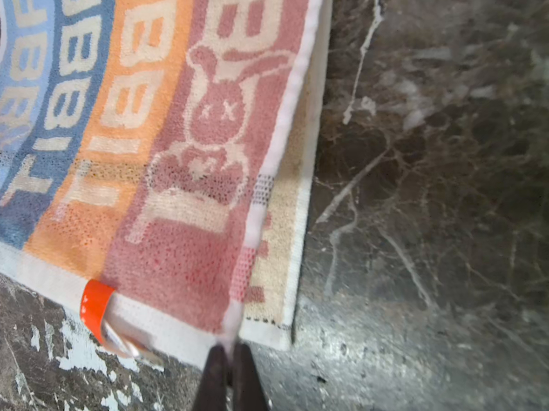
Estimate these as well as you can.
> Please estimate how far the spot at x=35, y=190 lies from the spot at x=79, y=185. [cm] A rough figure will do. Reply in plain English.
The segment joining the spot at x=35, y=190 and the spot at x=79, y=185 has a length of 3 cm.
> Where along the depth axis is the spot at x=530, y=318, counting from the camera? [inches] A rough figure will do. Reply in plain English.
Along the camera's viewing axis, the spot at x=530, y=318 is 5 in out.
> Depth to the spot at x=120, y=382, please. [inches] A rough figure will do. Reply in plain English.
The spot at x=120, y=382 has a depth from the camera of 9 in.
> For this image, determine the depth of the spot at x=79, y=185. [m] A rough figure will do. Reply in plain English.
From where the picture was taken, the spot at x=79, y=185 is about 0.16 m away.
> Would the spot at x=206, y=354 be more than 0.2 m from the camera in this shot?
no
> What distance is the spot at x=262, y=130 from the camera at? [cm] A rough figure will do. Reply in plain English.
The estimated depth of the spot at x=262, y=130 from the camera is 14 cm.
